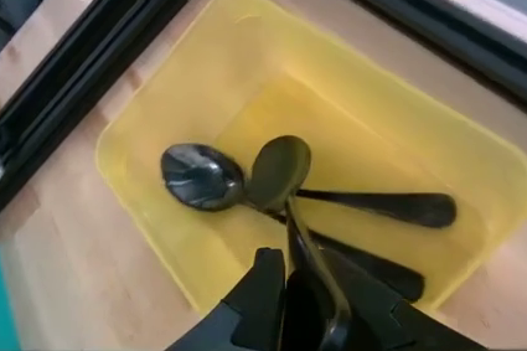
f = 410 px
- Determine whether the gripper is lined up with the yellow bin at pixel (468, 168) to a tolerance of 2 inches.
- no
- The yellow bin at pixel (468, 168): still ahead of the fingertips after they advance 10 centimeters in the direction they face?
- no
